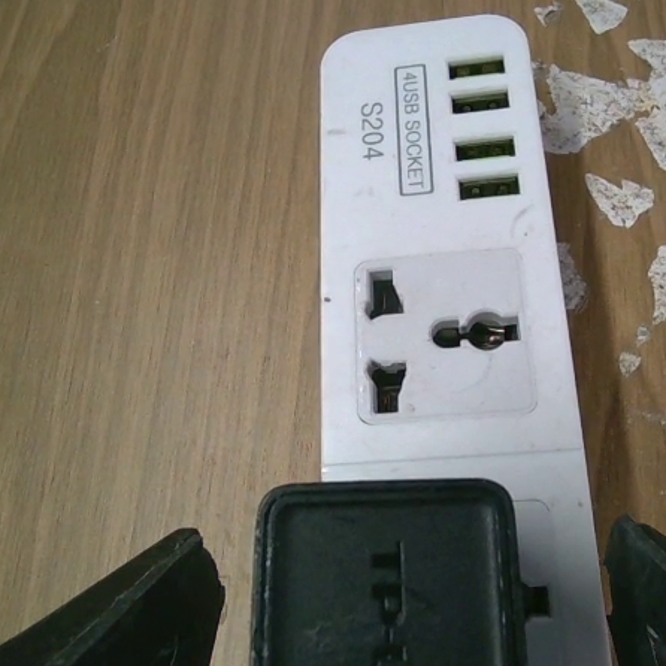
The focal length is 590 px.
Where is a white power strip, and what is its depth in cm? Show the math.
Location: (448, 365)
Edges: (322, 393), (571, 361)
Apparent size = √((571 − 322)² + (393 − 361)²) = 251 px
Actual size ≈ 4.8 cm
Distance from the camera = focal length × actual size / apparent size = 590 × 4.8 / 251 = 11.3 cm
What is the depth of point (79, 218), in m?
0.168
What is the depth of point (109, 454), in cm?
14.7
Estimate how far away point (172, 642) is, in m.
0.079
